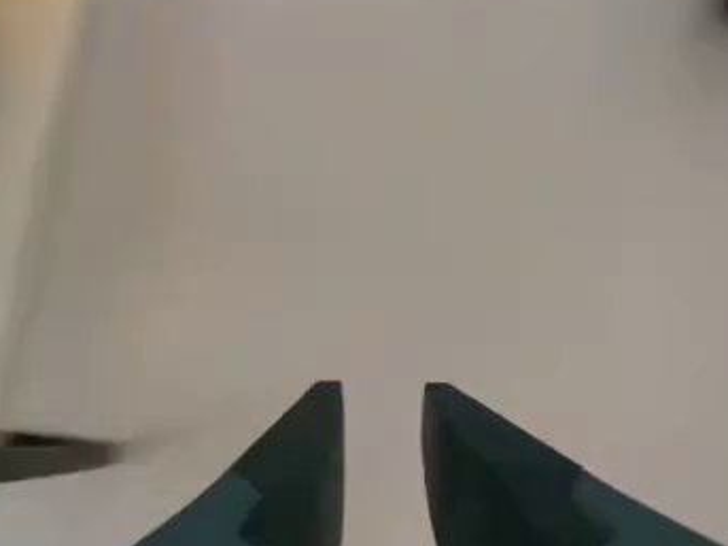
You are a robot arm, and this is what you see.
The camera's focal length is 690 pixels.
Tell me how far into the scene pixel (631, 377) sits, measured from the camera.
about 35.9 centimetres
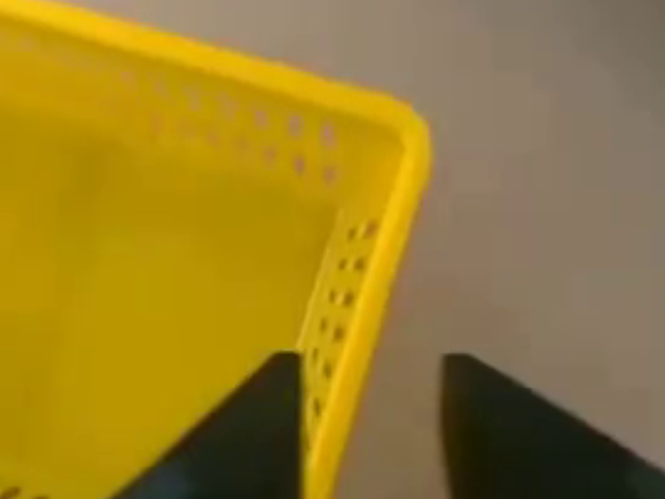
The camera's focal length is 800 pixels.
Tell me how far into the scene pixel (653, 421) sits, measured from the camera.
about 18.7 centimetres
